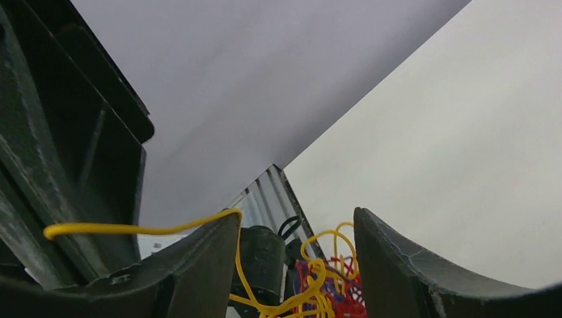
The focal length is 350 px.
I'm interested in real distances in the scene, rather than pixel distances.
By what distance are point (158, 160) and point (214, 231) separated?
1.871ft

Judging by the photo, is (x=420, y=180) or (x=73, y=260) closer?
(x=73, y=260)

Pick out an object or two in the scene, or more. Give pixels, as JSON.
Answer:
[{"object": "yellow strand", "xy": [142, 227]}]

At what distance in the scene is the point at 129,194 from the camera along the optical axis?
0.408ft

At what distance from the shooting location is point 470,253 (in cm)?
34.3

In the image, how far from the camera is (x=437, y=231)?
38.1cm

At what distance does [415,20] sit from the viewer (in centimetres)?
63.1

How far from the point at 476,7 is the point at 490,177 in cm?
33.9

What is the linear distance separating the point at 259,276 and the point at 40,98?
269 millimetres

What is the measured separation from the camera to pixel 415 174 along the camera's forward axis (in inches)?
17.71

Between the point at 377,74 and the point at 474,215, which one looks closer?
the point at 474,215

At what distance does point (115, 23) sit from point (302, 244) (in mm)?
420

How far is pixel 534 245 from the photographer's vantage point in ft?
1.013

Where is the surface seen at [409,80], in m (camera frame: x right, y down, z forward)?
(0.213, -0.129, 0.572)

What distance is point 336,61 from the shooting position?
63.4 centimetres

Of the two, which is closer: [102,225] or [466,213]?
[102,225]

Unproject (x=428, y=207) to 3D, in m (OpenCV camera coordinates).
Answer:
(0.177, 0.058, 0.408)

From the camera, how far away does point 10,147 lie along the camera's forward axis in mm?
86
